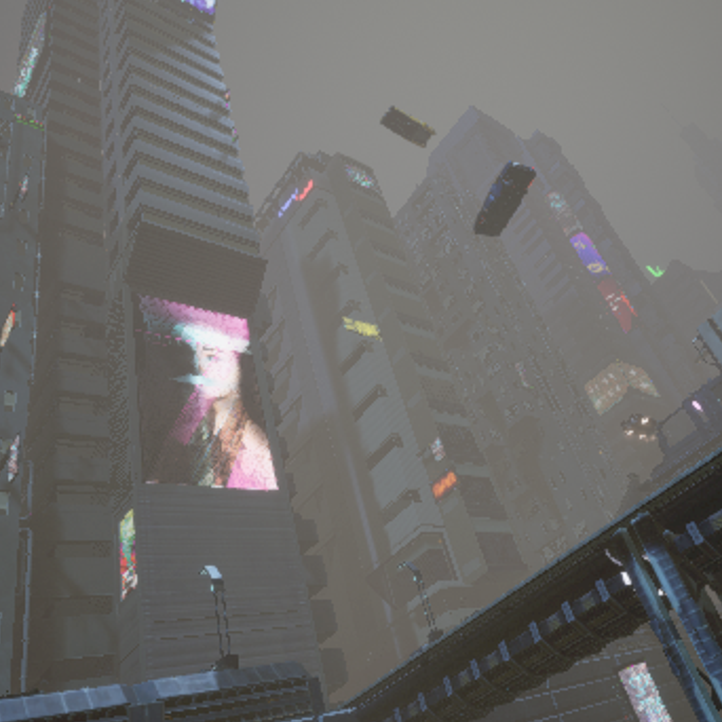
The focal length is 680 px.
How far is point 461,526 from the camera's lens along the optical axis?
2407 inches

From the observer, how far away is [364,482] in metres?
69.1

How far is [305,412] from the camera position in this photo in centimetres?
8048

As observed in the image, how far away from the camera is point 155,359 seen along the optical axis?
6683 cm

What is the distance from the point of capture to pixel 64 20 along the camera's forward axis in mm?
70047

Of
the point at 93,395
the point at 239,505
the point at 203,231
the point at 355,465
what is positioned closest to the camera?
the point at 239,505

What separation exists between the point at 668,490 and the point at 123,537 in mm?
50088

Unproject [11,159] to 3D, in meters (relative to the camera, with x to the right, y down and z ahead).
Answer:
(-23.61, -14.20, 51.25)

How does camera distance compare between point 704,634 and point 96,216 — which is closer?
point 704,634

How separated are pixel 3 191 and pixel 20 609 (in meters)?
27.4

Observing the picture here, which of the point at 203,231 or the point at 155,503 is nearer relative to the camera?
the point at 155,503

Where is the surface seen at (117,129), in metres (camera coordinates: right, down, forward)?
(-18.93, -18.75, 57.67)

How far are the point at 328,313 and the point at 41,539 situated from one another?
47074 mm

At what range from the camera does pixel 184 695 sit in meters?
22.6

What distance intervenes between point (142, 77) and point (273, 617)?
45.2 metres

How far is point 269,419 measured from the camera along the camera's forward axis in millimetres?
47054

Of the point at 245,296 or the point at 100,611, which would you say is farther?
the point at 245,296

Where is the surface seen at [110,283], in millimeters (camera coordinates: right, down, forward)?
(-16506, -5430, 49629)

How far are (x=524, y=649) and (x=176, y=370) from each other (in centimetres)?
5306

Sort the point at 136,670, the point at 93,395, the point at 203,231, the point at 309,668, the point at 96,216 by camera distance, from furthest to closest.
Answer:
the point at 96,216 > the point at 203,231 > the point at 93,395 > the point at 309,668 > the point at 136,670

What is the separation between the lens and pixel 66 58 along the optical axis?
66.2 meters

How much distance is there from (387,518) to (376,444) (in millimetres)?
7382

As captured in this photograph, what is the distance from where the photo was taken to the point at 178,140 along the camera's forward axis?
184ft
